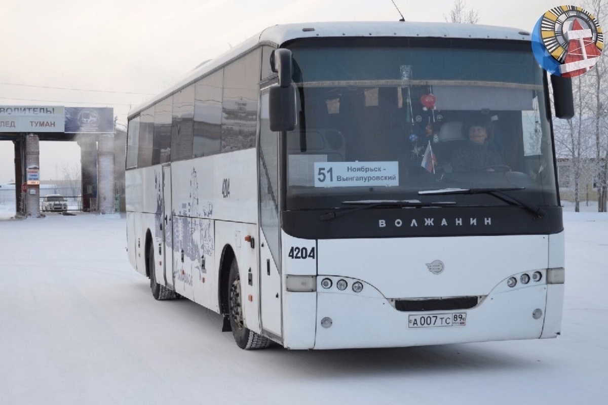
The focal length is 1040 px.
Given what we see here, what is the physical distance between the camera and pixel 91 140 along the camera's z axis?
6669 centimetres

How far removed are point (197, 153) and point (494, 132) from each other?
15.2 ft

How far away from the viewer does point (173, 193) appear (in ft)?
46.3

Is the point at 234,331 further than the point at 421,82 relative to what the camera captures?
Yes

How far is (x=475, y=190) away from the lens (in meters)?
8.72

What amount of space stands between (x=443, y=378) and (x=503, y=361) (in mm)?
1140

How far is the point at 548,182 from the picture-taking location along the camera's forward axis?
898cm

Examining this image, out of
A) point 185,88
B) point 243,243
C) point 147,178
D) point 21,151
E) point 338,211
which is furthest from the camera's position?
point 21,151

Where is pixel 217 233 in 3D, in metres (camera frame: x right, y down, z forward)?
(-0.95, 0.34, 11.38)

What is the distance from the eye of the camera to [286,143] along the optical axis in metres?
8.62

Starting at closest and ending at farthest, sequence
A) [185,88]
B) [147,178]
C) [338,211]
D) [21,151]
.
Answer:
[338,211]
[185,88]
[147,178]
[21,151]

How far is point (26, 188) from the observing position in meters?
62.6

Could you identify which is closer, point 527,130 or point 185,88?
point 527,130

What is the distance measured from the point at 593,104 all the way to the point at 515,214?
166 feet

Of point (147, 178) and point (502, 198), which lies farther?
point (147, 178)

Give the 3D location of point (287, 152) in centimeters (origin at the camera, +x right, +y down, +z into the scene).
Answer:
(-14, -42, 862)

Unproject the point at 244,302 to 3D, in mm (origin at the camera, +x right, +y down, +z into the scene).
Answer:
(-580, 974, 10086)

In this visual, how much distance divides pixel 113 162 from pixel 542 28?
55743 millimetres

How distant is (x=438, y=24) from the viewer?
9.05m

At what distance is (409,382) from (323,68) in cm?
270

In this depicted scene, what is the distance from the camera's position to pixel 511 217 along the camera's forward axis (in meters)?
8.82

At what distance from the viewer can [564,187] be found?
66.4 meters

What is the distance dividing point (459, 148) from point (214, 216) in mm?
3689
